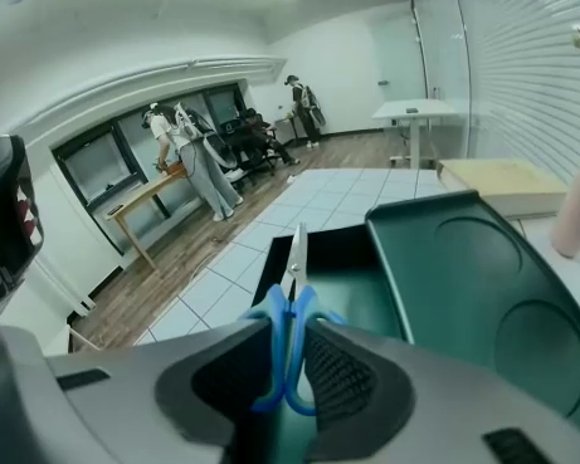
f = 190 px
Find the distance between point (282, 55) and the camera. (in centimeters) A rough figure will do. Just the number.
339
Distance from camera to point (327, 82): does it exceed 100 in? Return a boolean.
True
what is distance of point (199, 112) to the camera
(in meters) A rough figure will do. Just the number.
3.04
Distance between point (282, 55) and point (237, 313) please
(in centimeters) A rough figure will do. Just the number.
518
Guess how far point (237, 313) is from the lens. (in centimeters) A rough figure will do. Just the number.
25
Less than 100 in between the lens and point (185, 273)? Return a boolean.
True
